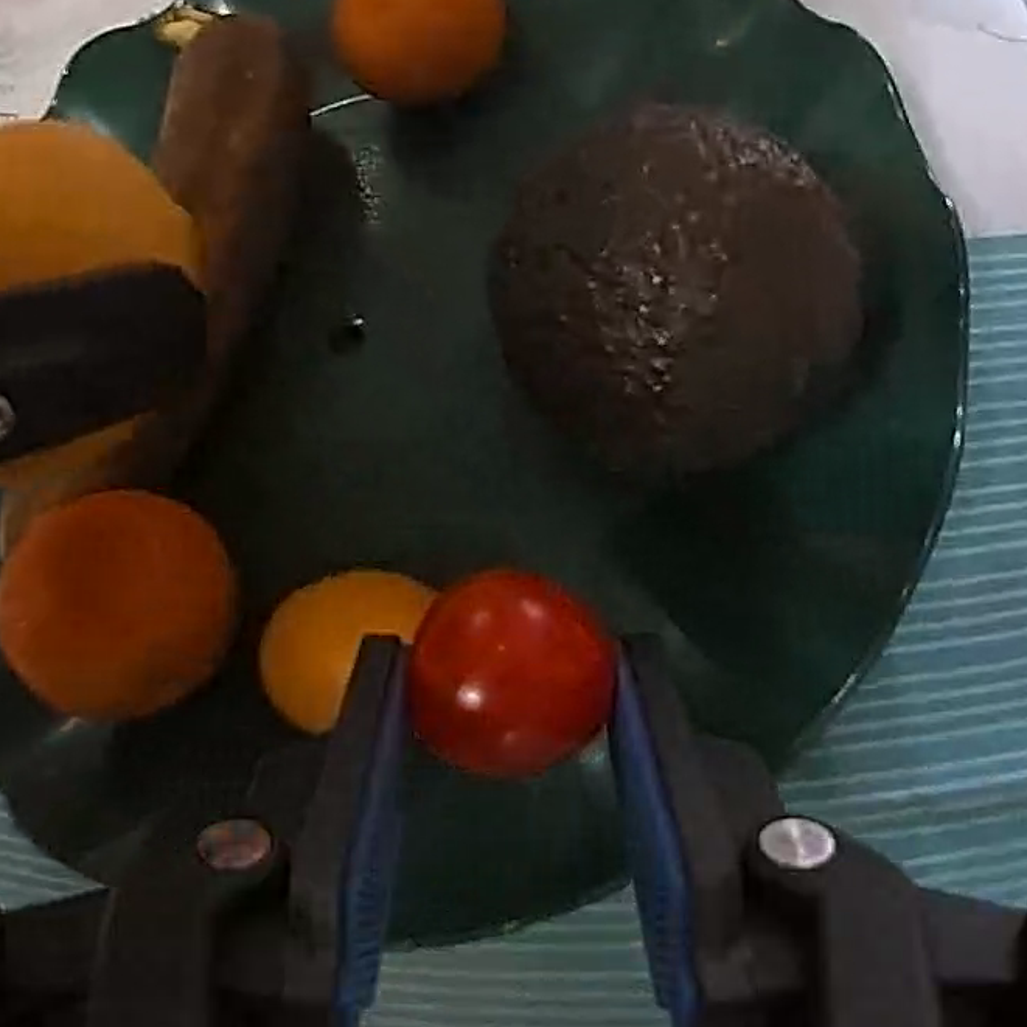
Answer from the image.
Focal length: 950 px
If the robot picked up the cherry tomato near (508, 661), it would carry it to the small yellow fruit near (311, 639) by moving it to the left in the frame.
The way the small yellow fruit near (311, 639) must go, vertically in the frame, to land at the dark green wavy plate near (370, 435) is up.
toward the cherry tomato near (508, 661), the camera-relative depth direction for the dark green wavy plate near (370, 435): closer
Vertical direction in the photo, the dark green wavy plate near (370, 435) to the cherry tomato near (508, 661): down.
